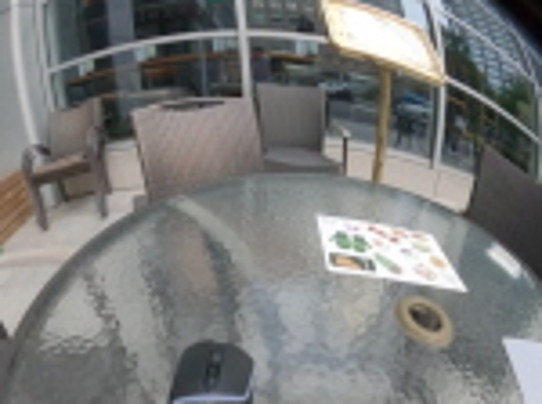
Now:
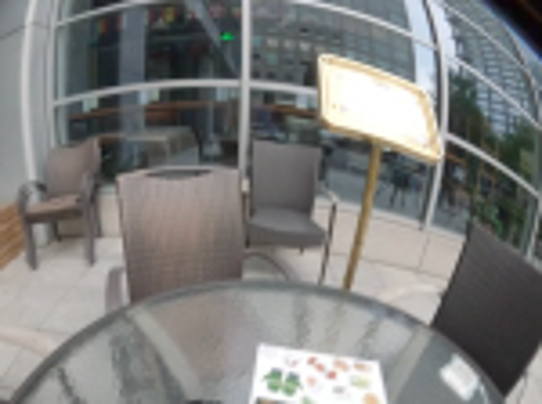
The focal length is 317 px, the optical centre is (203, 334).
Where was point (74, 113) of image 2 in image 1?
[70, 78]
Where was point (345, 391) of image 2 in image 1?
[411, 252]
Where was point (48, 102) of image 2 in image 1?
[43, 70]
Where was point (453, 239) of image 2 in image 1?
[463, 178]
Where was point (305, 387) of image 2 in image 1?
[373, 247]
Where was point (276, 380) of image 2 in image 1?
[344, 240]
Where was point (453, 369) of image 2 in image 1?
[497, 252]
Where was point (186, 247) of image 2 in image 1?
[207, 173]
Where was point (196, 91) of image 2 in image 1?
[191, 46]
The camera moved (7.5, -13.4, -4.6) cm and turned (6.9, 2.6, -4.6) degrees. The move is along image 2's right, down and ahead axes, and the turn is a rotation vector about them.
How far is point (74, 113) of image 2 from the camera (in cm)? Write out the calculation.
In image 1: (70, 78)
Lens distortion: too large to triangulate
Estimated depth: about 230.2 cm
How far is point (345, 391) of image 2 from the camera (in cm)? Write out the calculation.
In image 1: (411, 252)
Lens distortion: too large to triangulate
Estimated depth: about 44.5 cm
